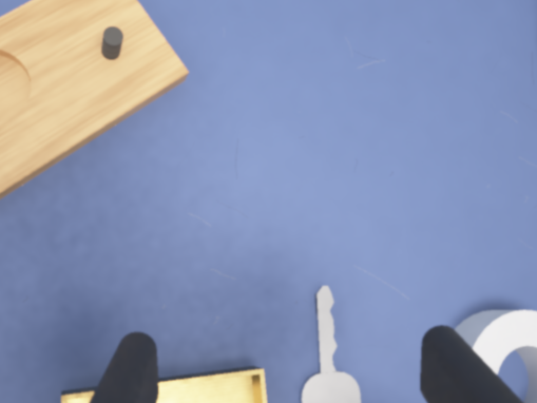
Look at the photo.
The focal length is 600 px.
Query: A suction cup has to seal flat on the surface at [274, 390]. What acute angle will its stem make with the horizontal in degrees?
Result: 90
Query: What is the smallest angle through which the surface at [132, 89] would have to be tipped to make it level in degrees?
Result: 0
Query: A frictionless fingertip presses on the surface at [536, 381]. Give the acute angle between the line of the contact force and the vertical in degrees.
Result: 90
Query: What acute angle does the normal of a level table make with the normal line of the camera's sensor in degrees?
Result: 21
